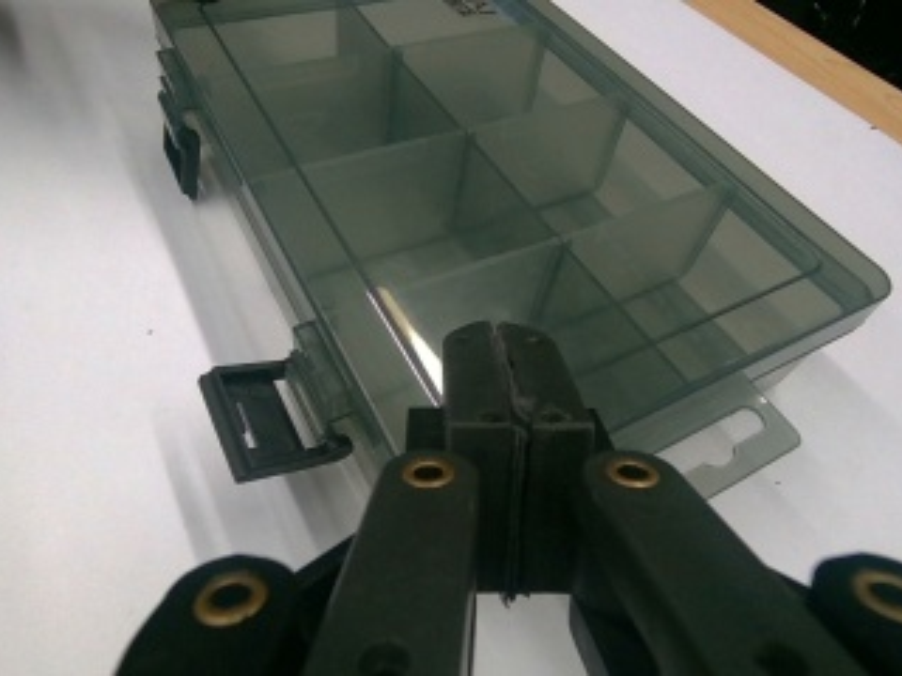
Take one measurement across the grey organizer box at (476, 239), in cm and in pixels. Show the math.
Real size: about 15.7 cm
Edges: (250, 226), (872, 263)
Size in the image = sqrt((872 - 250)^2 + (263 - 226)^2) = 623 px
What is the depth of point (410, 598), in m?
0.05
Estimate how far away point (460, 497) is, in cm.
6.6
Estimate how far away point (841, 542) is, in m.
0.16
